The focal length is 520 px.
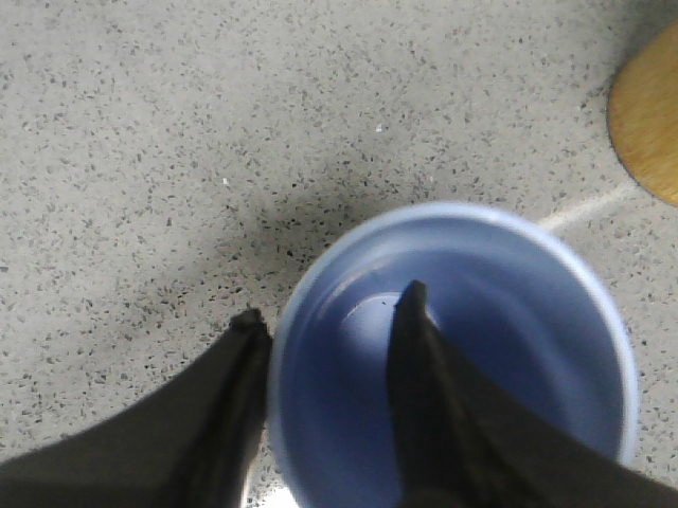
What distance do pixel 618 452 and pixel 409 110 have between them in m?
0.158

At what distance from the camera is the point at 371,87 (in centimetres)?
23.1

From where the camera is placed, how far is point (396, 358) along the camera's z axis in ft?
0.409

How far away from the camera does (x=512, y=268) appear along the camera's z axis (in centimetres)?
13.3

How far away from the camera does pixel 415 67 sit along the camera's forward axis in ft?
0.761

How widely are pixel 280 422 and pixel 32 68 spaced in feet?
0.685

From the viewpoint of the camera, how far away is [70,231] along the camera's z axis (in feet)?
0.728

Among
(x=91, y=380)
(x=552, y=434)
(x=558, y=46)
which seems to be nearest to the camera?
(x=552, y=434)

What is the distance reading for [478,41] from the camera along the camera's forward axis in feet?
0.766

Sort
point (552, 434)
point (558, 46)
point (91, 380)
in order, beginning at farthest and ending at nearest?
point (558, 46) > point (91, 380) > point (552, 434)

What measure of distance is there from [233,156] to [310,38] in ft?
0.210

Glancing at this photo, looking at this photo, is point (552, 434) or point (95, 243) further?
point (95, 243)

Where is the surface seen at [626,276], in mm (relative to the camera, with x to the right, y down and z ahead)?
(119, 19, 217)

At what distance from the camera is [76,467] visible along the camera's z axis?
2.45 inches

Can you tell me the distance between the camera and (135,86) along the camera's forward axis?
23.2 centimetres

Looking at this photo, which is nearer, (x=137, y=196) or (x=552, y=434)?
(x=552, y=434)

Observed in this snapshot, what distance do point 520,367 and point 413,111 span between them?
12.5 centimetres

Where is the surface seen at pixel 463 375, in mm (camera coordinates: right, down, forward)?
(22, 26, 93)

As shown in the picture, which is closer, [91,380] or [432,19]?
[91,380]

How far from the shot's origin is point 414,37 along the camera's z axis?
0.768ft

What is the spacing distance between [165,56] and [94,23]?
36mm

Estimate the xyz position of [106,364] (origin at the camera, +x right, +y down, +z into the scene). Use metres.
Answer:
(-0.095, 0.055, 0.213)

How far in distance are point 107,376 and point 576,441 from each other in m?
0.191
